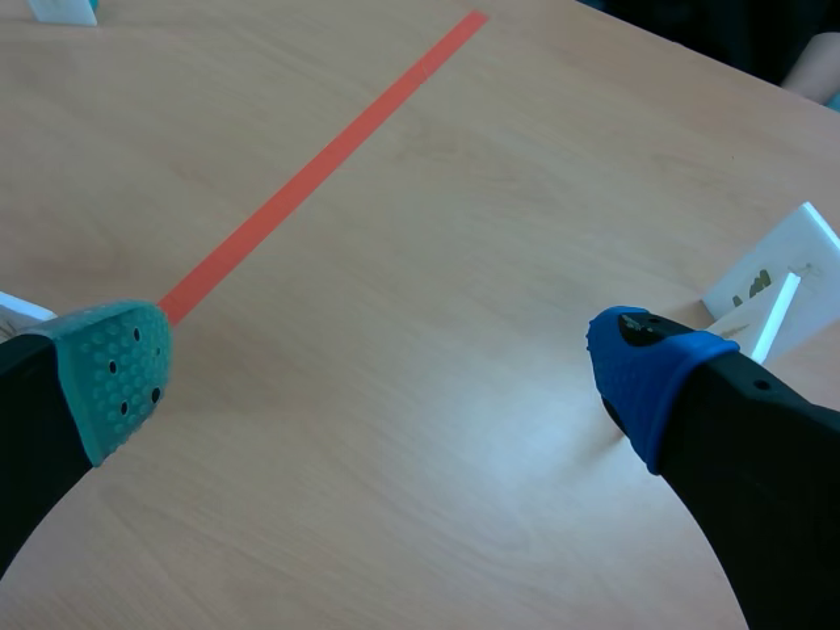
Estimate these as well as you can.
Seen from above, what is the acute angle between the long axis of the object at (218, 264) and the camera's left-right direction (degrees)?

58°

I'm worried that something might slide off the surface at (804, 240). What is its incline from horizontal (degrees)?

87°

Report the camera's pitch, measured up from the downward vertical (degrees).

29°

